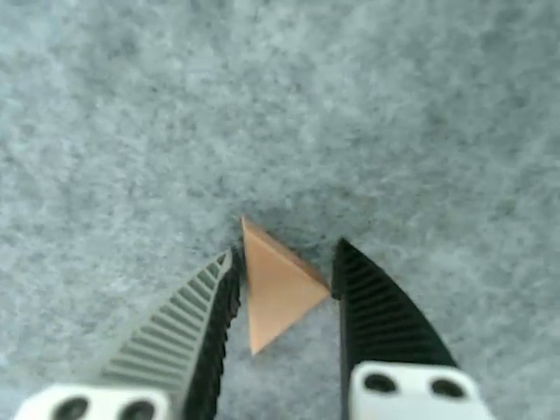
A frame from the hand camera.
lens-to-small tan wooden triangle seen at column 276, row 290 distance (cm):
11.8
nearest pick (pixel column 335, row 383, pixel column 438, row 134):
pixel column 438, row 134
lens-to-pixel column 3, row 131 distance (cm):
11.3
pixel column 66, row 95 depth (cm):
10.8
pixel column 231, row 168 depth estimate (cm):
11.7
